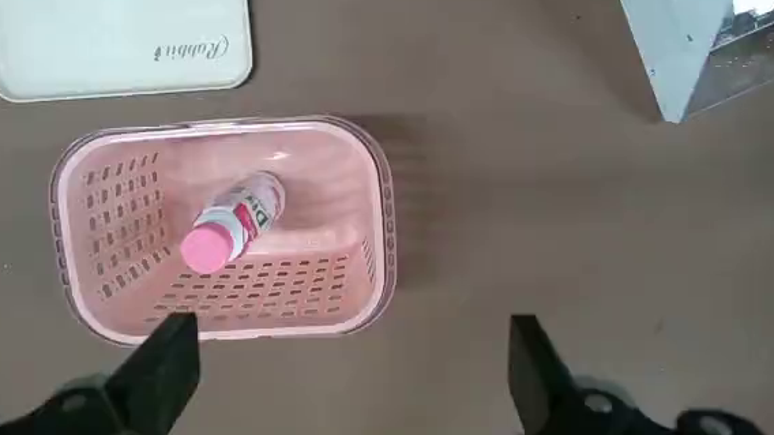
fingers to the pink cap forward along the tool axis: 268 millimetres.
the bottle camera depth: 484 millimetres.
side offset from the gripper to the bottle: 126 millimetres left.
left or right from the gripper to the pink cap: Left.
